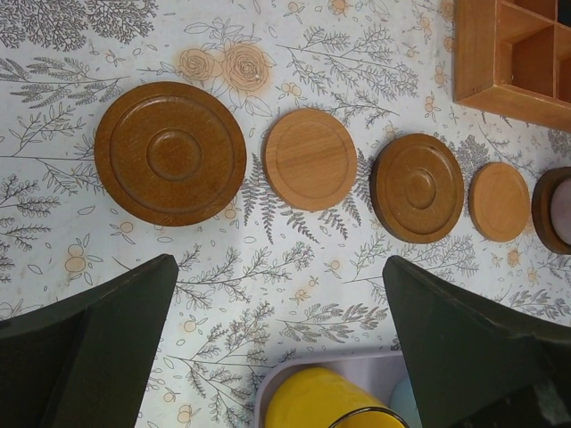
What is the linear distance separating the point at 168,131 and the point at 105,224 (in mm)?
82

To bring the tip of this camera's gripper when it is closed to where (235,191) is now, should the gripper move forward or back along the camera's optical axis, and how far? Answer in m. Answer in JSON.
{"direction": "forward", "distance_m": 0.124}

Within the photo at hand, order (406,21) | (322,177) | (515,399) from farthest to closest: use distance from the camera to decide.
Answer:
(406,21)
(322,177)
(515,399)

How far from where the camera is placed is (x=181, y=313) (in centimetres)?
26.7

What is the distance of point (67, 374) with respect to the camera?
76mm

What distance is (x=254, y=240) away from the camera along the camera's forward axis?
289 mm

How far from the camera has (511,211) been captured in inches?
15.35

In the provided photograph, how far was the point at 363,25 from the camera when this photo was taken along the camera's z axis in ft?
1.100

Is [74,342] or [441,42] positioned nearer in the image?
[74,342]

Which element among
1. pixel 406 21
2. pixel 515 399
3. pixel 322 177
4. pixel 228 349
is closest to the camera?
pixel 515 399

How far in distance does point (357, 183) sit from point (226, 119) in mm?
134

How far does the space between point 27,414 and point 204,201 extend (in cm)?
20.7

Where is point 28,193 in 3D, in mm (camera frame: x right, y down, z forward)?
(-176, -18, 234)

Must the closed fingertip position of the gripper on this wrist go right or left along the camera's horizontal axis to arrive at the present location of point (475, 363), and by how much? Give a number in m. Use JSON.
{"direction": "right", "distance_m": 0.047}

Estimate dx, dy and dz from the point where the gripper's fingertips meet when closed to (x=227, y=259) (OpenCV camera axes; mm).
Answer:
(-44, 14, 132)

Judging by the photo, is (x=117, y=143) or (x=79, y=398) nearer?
(x=79, y=398)

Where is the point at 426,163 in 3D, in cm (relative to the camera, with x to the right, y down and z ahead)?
(13.8, -5.5, 34.5)

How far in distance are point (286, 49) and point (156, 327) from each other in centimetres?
26.5

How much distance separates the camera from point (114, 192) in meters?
0.243

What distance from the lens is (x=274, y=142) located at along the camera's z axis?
29.1cm

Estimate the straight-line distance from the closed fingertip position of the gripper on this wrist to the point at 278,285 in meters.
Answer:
0.151

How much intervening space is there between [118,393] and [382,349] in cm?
28.1

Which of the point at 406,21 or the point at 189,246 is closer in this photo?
the point at 189,246

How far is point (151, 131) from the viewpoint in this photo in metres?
0.255

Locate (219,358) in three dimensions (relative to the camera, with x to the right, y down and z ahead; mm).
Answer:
(-54, 111, 276)

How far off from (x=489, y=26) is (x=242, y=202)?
29.9 centimetres

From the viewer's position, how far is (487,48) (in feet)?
1.106
